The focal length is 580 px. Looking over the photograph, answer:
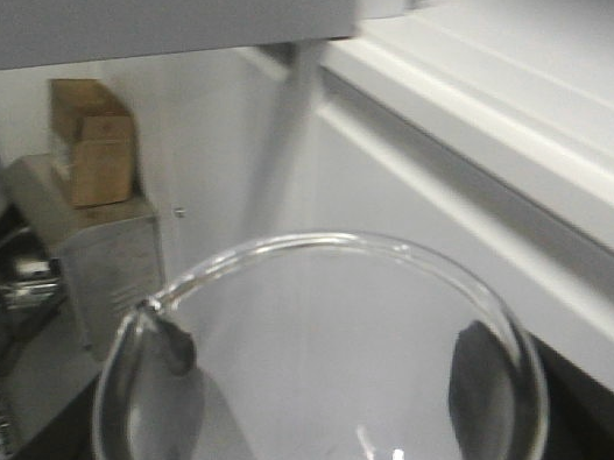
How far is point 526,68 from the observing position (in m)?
0.400

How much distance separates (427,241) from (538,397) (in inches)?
13.66

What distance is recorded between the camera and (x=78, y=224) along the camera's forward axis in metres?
1.099

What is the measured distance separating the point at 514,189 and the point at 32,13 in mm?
313

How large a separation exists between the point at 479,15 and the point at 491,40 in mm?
61

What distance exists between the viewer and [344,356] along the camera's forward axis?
13.9 cm

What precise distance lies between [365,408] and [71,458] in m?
0.076

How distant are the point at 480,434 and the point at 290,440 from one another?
4.4 centimetres

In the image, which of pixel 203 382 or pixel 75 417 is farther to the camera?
pixel 203 382

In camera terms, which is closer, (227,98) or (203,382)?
(203,382)

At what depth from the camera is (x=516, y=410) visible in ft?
0.283

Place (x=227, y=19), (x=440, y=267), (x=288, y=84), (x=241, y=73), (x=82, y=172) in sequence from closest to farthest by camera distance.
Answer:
(x=440, y=267), (x=227, y=19), (x=288, y=84), (x=241, y=73), (x=82, y=172)

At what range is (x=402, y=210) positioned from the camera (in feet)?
1.483

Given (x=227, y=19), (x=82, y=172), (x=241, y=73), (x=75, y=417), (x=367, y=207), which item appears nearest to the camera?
(x=75, y=417)

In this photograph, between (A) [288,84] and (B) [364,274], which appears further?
(A) [288,84]

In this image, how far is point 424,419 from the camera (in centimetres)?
12.5

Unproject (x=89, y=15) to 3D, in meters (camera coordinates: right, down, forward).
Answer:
(-0.137, -0.136, 0.368)

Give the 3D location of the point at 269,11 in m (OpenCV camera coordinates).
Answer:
(-0.026, -0.156, 0.408)

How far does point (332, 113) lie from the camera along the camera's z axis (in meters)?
0.511

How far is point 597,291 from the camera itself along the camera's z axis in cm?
31.6

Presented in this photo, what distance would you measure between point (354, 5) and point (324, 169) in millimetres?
161

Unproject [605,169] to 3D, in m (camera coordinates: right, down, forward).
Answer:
(0.156, -0.032, 0.297)

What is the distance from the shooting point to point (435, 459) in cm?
11.5
